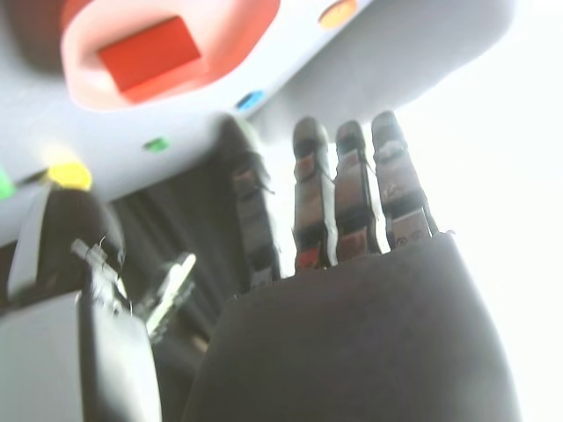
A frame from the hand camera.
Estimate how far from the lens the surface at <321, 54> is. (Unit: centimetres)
about 38.9 cm
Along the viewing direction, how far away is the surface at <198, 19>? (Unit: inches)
about 7.7 in
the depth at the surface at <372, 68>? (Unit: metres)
about 0.364 m
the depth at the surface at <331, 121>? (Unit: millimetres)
about 447 mm
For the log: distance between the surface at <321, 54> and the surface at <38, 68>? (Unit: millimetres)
about 318 mm
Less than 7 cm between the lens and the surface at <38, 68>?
no
